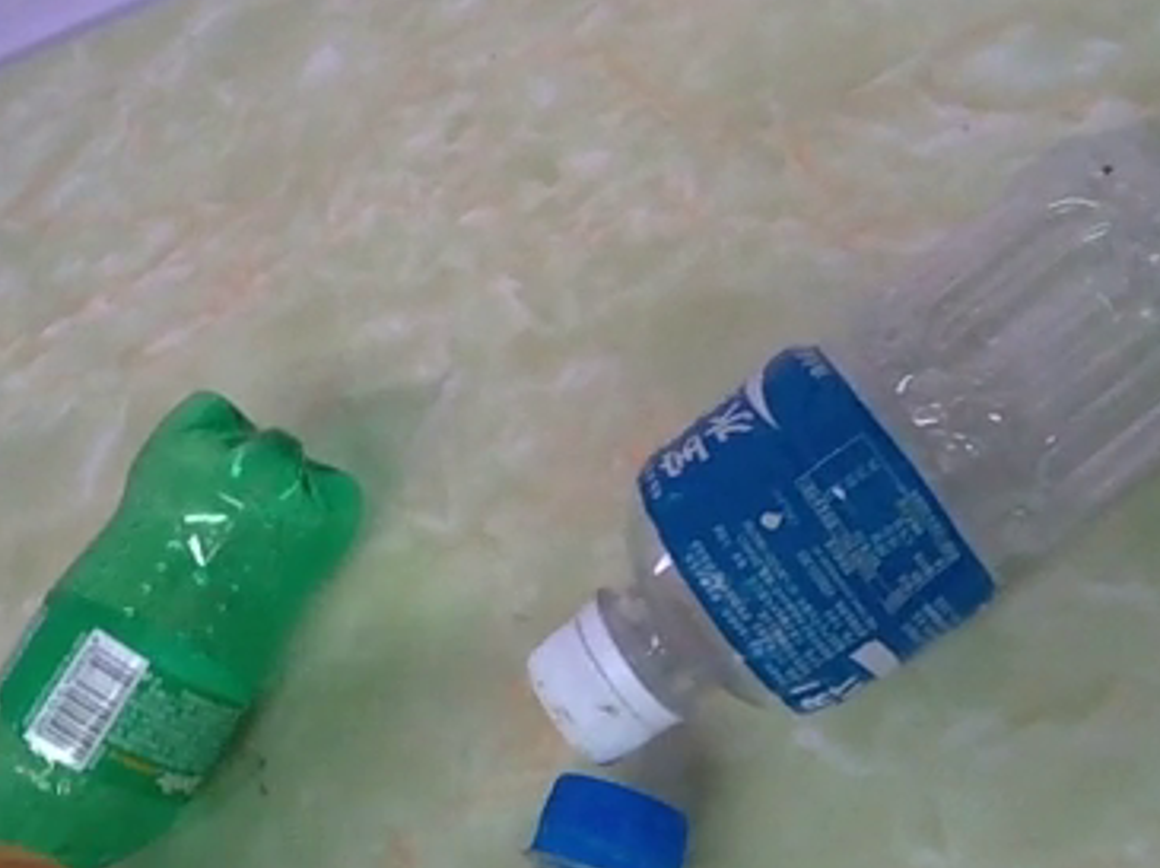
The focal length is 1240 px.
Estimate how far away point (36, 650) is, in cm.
31.4
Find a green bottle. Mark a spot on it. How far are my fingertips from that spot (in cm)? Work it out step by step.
Where the fingertips would meet: at (562, 862), depth ~ 9.3 cm
Green bottle: at (138, 669), depth ~ 30.5 cm
Ahead = object depth - fingertip depth = 30.5 - 9.3 = 21.2 cm
Right of the fingertips ~ -10.1 cm
Down from the fingertips ~ 3.6 cm
Straight-line distance = sqrt(ahead**2 + right**2 + down**2) = sqrt(21.2**2 + (-10.1)**2 + 3.6**2) = 23.8 cm
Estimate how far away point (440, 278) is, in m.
0.398
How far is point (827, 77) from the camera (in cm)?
36.0
